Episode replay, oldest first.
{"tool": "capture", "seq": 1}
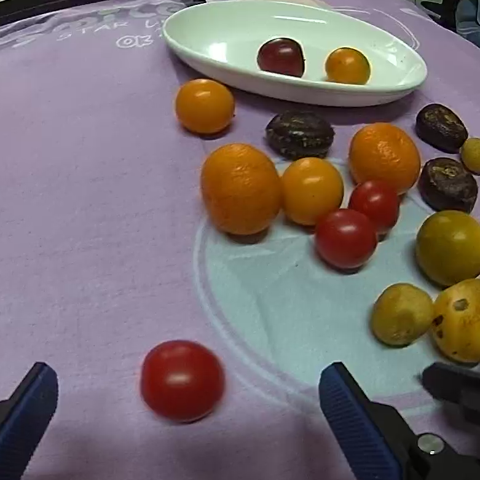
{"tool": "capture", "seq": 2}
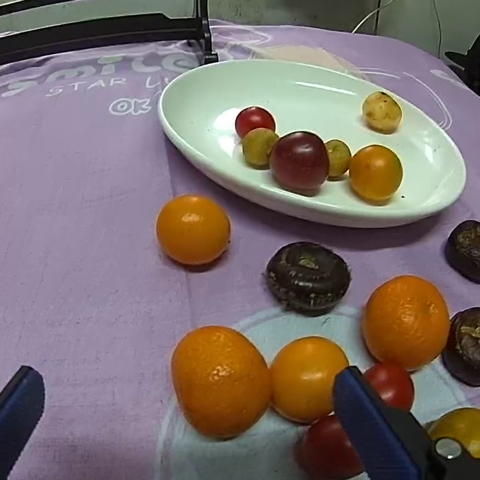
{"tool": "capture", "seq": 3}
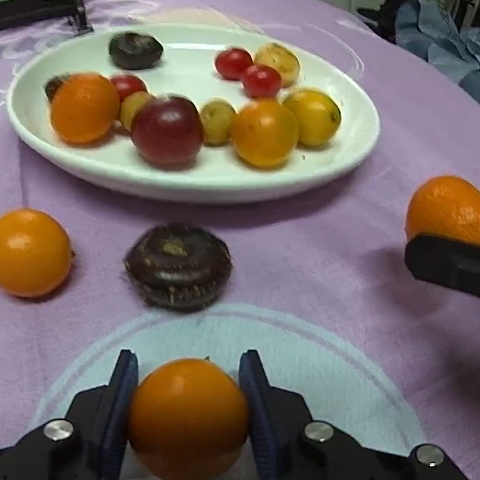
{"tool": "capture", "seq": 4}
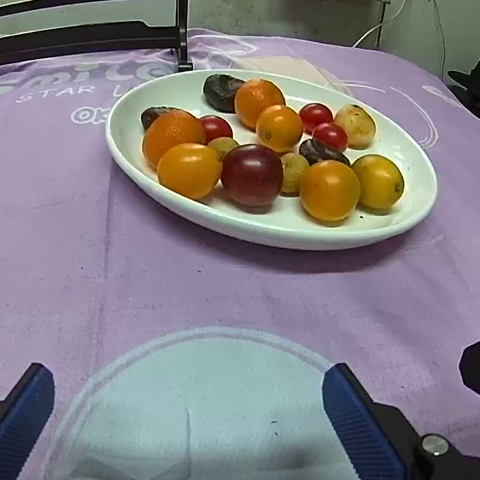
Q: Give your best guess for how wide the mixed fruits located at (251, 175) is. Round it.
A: 4 centimetres
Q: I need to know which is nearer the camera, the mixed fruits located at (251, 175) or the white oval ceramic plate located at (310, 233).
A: The white oval ceramic plate
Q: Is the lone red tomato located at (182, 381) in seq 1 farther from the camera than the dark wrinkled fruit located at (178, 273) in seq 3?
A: No
